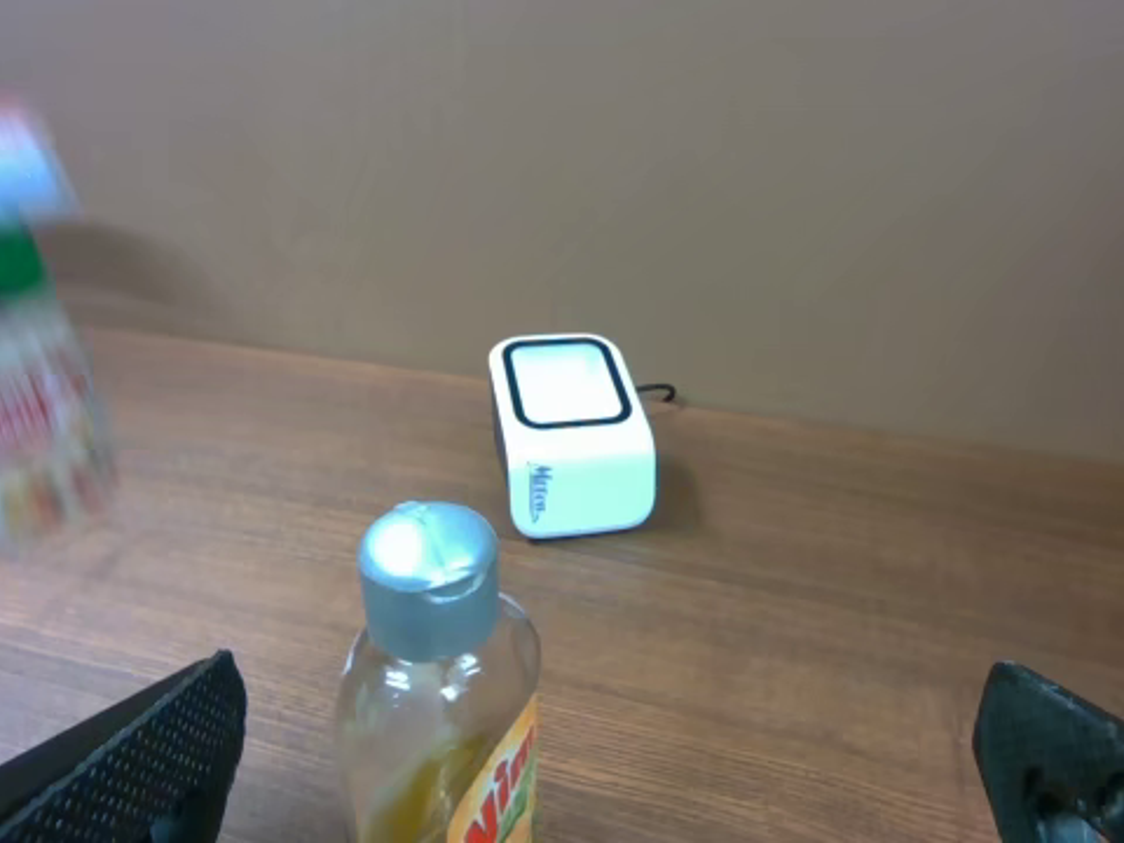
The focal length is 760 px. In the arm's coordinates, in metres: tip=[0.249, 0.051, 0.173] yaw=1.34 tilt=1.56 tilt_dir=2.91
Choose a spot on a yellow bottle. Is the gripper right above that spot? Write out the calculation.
Yellow bottle: pixel (439, 752)
Where the gripper would land: below the picture
Error right in the picture ≈ -0.037 m
Error up in the picture ≈ 0.056 m
Picture right, in the arm's axes = (cos(yaw), sin(yaw)) = (cos(1.34), sin(1.34)) = (0.229, 0.973)
Picture up, in the arm's axes = (-sin(yaw), cos(yaw)) = (-0.973, 0.229)
Move = error right × picture right + error up × picture up = -0.037 × (0.229, 0.973) + 0.056 × (-0.973, 0.229) = (-0.063, -0.023) m
New position = tip + move = (0.249, 0.051) + (-0.063, -0.023) = (0.186, 0.028) m
Distance to move = √((-0.063)² + (-0.023)²) = 0.067 m
Lined up (within 0.02 m)? 0.067 ≥ 0.02, so no
